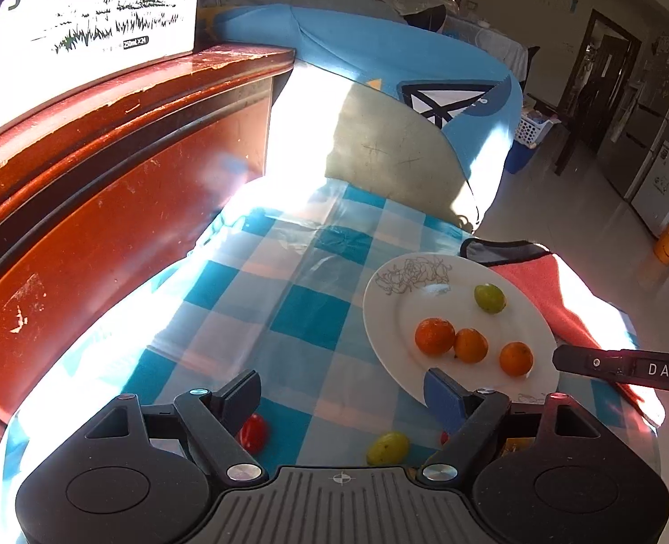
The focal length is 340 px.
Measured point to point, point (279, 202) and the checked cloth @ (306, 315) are 17.7 cm apart.
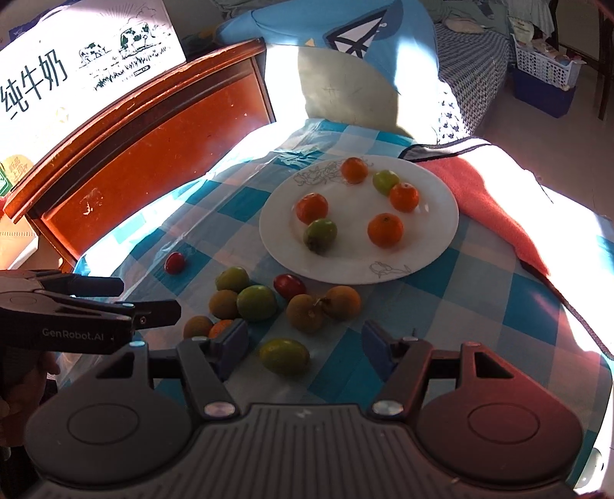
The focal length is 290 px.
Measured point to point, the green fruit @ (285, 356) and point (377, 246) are 12.7 cm apart.
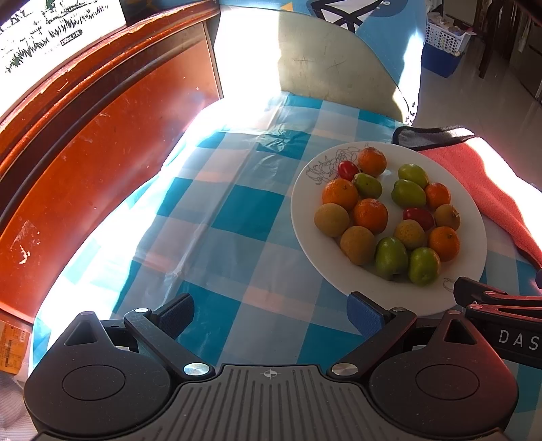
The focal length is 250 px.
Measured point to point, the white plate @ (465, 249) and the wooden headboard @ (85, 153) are 38.1 cm apart.
